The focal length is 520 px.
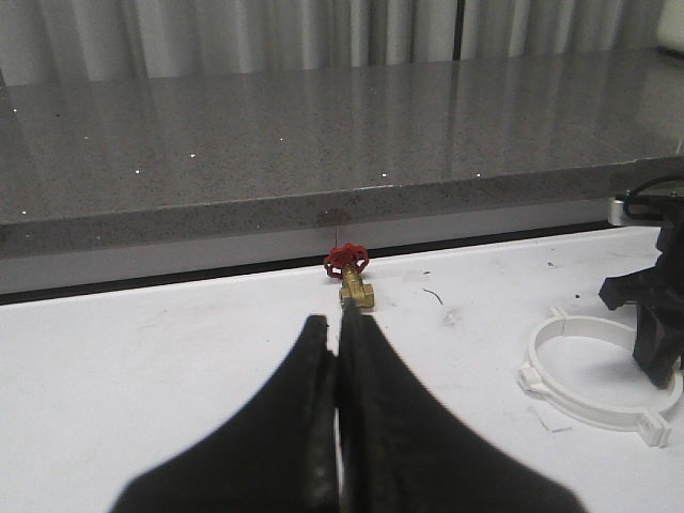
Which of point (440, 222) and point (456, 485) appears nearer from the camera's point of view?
point (456, 485)

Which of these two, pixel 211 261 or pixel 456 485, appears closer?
pixel 456 485

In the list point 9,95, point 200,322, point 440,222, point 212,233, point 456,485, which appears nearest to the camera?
point 456,485

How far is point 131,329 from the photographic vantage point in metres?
0.533

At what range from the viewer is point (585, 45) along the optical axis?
4.212 ft

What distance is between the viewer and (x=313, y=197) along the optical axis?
1.925 ft

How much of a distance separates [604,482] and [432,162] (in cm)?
39.3

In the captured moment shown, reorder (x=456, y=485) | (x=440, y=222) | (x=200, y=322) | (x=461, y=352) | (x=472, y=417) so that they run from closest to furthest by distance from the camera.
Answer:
(x=456, y=485)
(x=472, y=417)
(x=461, y=352)
(x=200, y=322)
(x=440, y=222)

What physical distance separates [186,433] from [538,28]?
1186 millimetres

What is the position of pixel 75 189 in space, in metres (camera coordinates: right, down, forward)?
(-0.308, -0.050, 0.607)

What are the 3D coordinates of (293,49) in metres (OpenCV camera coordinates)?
(-0.109, -0.403, 1.158)

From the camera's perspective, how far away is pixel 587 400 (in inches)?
16.51

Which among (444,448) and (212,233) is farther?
(212,233)

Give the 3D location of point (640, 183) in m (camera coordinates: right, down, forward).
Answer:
(0.372, -0.062, 0.660)

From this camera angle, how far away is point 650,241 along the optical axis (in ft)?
2.173

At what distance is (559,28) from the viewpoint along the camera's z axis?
1.234m

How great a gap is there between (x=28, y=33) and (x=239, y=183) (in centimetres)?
70.5

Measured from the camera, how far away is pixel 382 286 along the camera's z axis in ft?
1.933

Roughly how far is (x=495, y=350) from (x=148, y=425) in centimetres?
31.2

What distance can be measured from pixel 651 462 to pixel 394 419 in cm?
40.2

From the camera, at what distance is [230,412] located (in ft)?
1.437

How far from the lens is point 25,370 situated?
0.486 metres

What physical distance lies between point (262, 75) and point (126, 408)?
82.0 cm
